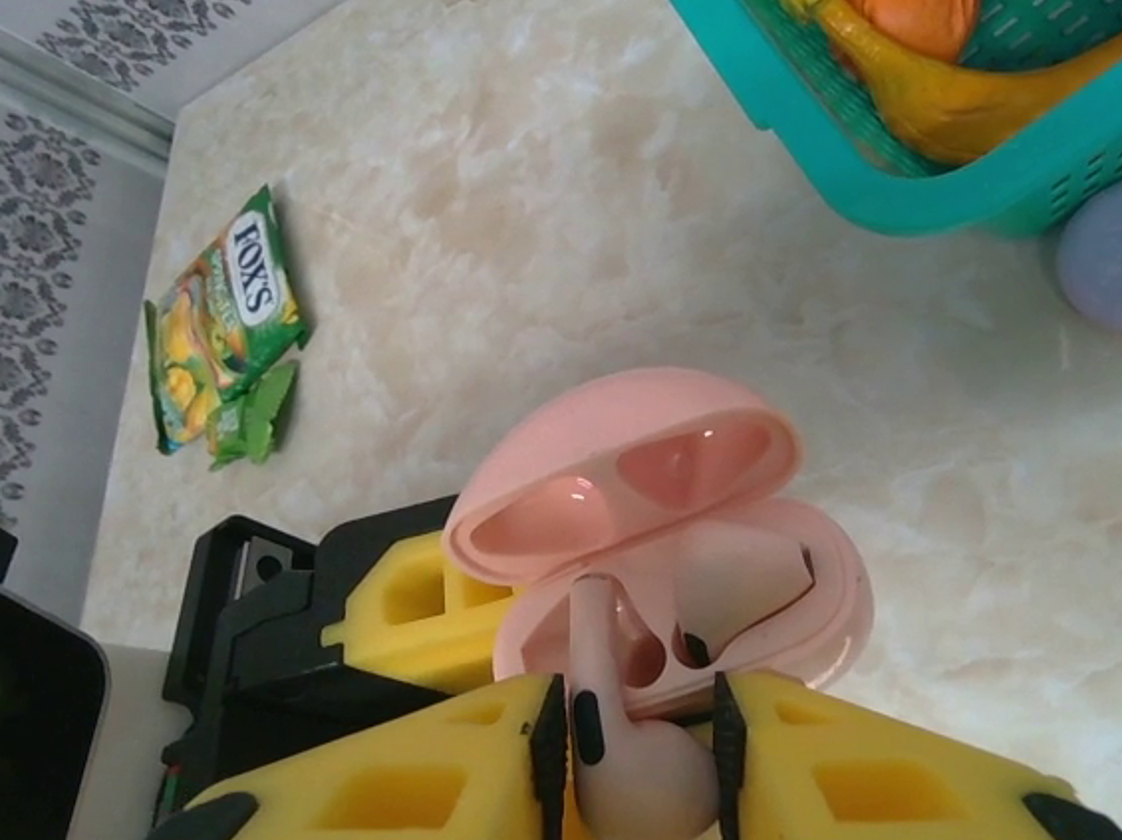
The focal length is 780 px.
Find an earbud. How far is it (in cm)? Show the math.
Pixel: (743, 572)
Edges: (676, 594), (803, 594)
Size in the image = 803 − 676 = 127 px
Actual size ≈ 1.5 cm
Depth = focal length × actual size / size in the image = 780 × 1.5 / 127 = 9.2 cm
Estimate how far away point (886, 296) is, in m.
0.292
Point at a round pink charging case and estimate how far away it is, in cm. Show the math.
Pixel: (642, 453)
Edges: (587, 383), (708, 696)
Size in the image = √((708 − 587)² + (696 − 383)²) = 336 px
Actual size ≈ 4.0 cm
Depth = focal length × actual size / size in the image = 780 × 4.0 / 336 = 9.3 cm
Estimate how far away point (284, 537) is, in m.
0.157
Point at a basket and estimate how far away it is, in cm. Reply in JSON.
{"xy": [1047, 10], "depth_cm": 28.1}
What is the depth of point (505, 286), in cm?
40.7
